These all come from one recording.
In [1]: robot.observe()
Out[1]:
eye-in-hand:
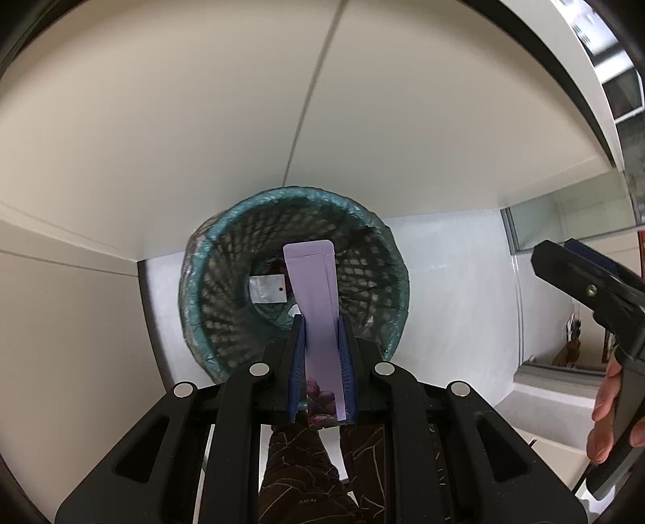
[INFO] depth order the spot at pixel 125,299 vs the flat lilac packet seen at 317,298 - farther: The spot at pixel 125,299.
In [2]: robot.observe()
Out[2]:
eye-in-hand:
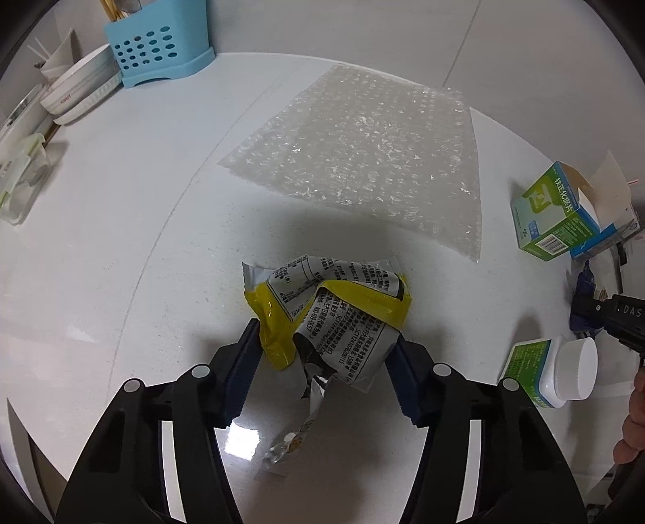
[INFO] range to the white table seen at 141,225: 5.6 inches.
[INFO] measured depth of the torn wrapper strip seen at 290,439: 4.2 inches.
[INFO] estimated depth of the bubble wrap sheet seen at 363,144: 7.1 inches.
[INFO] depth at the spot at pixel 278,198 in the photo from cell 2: 6.2 inches.
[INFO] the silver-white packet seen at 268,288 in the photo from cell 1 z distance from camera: 19.9 inches.
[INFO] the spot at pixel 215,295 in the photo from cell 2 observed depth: 5.2 inches.
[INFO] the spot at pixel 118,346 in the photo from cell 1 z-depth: 15.9 inches.
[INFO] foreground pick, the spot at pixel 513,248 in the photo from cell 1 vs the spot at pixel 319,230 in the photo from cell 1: The spot at pixel 319,230 in the photo from cell 1.
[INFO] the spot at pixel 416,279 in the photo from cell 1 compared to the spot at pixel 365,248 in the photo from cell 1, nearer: The spot at pixel 365,248 in the photo from cell 1.
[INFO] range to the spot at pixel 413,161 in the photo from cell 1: 13.9 inches.
